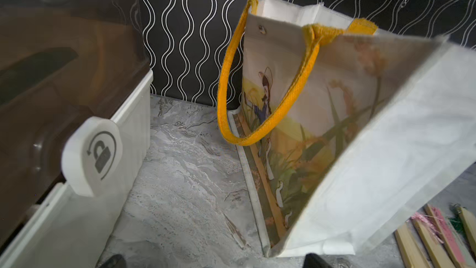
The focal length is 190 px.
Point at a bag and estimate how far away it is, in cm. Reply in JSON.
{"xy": [359, 136], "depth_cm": 13.6}
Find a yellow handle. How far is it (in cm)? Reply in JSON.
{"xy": [319, 35], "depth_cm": 14.9}
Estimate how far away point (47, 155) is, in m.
0.108
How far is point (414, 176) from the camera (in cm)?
16.5
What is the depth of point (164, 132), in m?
0.367
